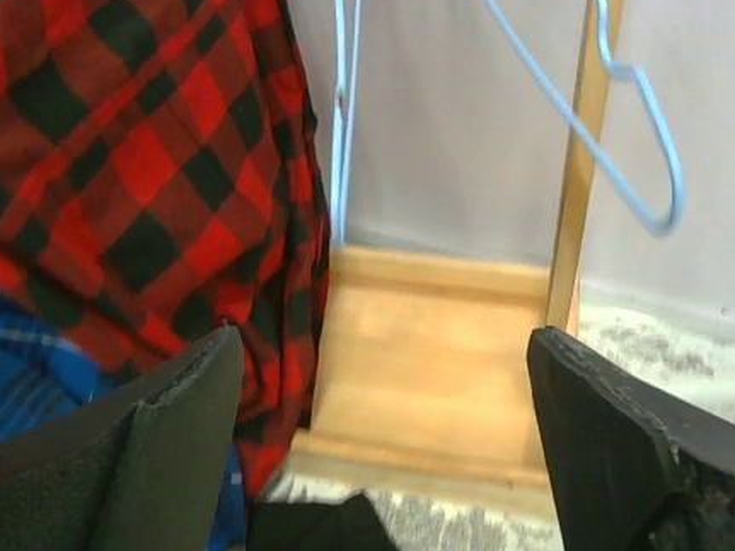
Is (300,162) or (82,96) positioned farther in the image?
(300,162)

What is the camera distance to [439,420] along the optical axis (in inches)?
23.63

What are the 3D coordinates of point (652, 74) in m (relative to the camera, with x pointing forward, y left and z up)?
(0.533, -0.233, 0.165)

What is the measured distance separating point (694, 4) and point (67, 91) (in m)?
0.437

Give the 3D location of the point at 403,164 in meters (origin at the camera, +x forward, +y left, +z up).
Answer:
(0.713, -0.039, 0.119)

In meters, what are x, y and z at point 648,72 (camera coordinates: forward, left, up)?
(0.533, -0.230, 0.166)

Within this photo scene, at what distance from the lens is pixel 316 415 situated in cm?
61.6

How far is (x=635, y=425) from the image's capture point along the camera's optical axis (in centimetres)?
9.0

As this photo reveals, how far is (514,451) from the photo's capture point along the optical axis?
1.879 feet

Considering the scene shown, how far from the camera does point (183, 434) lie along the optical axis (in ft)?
0.368

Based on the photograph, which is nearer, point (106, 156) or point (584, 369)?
point (584, 369)

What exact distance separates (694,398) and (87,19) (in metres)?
0.474

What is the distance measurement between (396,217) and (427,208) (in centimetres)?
4.4

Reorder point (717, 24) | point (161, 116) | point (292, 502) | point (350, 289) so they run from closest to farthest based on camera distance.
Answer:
point (161, 116) → point (717, 24) → point (292, 502) → point (350, 289)

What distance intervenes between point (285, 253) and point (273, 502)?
20.6 cm

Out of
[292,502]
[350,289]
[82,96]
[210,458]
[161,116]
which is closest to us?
[210,458]

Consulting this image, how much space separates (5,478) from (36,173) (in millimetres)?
300

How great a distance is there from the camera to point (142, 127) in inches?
15.94

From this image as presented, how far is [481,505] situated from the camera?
0.543m

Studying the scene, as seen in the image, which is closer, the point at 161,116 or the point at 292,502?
the point at 161,116

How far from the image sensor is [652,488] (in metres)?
0.082

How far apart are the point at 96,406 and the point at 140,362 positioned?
12.20 inches

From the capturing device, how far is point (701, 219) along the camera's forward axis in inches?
23.81
